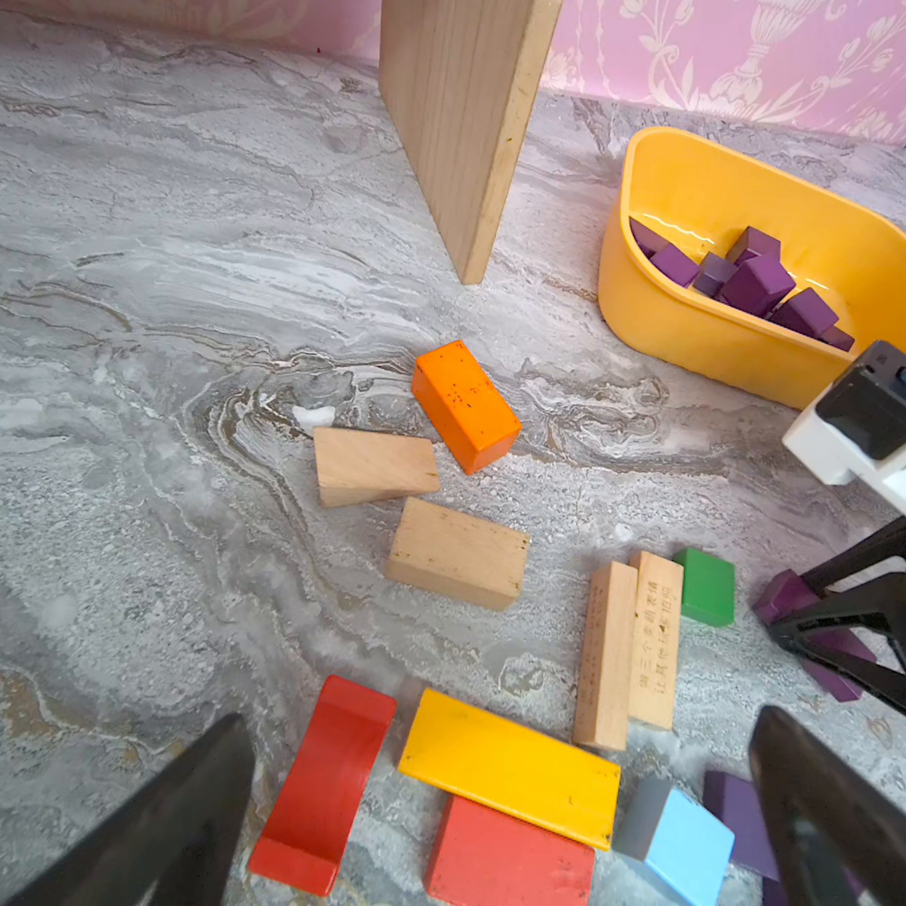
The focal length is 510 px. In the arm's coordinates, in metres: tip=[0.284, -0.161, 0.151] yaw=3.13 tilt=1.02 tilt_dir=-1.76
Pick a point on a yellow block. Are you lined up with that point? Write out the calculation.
Yellow block: pixel (472, 753)
Where the gripper would land if lowered straight down: (415, 745)
Offset right in the picture ≈ 0.023 m
Offset up in the picture ≈ -0.003 m
Picture right, in the arm's axes = (cos(yaw), sin(yaw)) = (cos(3.13), sin(3.13)) = (-1.000, 0.012)
Picture up, in the arm's axes = (-sin(yaw), cos(yaw)) = (-0.012, -1.000)
Move = offset right · picture right + offset up · picture up = 0.023 · (-1.000, 0.012) + (-0.003) · (-0.012, -1.000) = (-0.023, 0.003) m
Target = tip + move = (0.284, -0.161) + (-0.023, 0.003) = (0.261, -0.158) m
Distance to move = √((-0.023)² + 0.003²) = 0.023 m
Lined up (within 0.02 m)? 0.023 ≥ 0.02, so no
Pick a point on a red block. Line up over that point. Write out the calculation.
Red block: pixel (300, 847)
Where the gripper would land if lowered straight down: (415, 745)
Offset right in the picture ≈ -0.037 m
Offset up in the picture ≈ -0.028 m
Picture right, in the arm's axes = (cos(yaw), sin(yaw)) = (cos(3.13), sin(3.13)) = (-1.000, 0.012)
Picture up, in the arm's axes = (-sin(yaw), cos(yaw)) = (-0.012, -1.000)
Move = offset right · picture right + offset up · picture up = -0.037 · (-1.000, 0.012) + (-0.028) · (-0.012, -1.000) = (0.037, 0.028) m
Target = tip + move = (0.284, -0.161) + (0.037, 0.028) = (0.321, -0.133) m
Distance to move = √(0.037² + 0.028²) = 0.046 m
Lined up already (within 0.02 m)? 0.046 ≥ 0.02, so no
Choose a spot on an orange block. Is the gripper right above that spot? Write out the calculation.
Orange block: pixel (476, 423)
Where the gripper would land if lowered straight down: (415, 745)
Offset right in the picture ≈ 0.018 m
Offset up in the picture ≈ 0.133 m
Picture right, in the arm's axes = (cos(yaw), sin(yaw)) = (cos(3.13), sin(3.13)) = (-1.000, 0.012)
Picture up, in the arm's axes = (-sin(yaw), cos(yaw)) = (-0.012, -1.000)
Move = offset right · picture right + offset up · picture up = 0.018 · (-1.000, 0.012) + 0.133 · (-0.012, -1.000) = (-0.020, -0.133) m
Target = tip + move = (0.284, -0.161) + (-0.020, -0.133) = (0.264, -0.294) m
Distance to move = √((-0.020)² + (-0.133)²) = 0.134 m
Lined up (within 0.02 m)? 0.134 ≥ 0.02, so no
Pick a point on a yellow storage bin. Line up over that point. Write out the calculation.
Yellow storage bin: pixel (698, 190)
Where the gripper would land if lowered straight down: (415, 745)
Offset right in the picture ≈ 0.185 m
Offset up in the picture ≈ 0.352 m
Picture right, in the arm's axes = (cos(yaw), sin(yaw)) = (cos(3.13), sin(3.13)) = (-1.000, 0.012)
Picture up, in the arm's axes = (-sin(yaw), cos(yaw)) = (-0.012, -1.000)
Move = offset right · picture right + offset up · picture up = 0.185 · (-1.000, 0.012) + 0.352 · (-0.012, -1.000) = (-0.189, -0.350) m
Target = tip + move = (0.284, -0.161) + (-0.189, -0.350) = (0.095, -0.511) m
Distance to move = √((-0.189)² + (-0.350)²) = 0.398 m
Lined up already (within 0.02 m)? 0.398 ≥ 0.02, so no
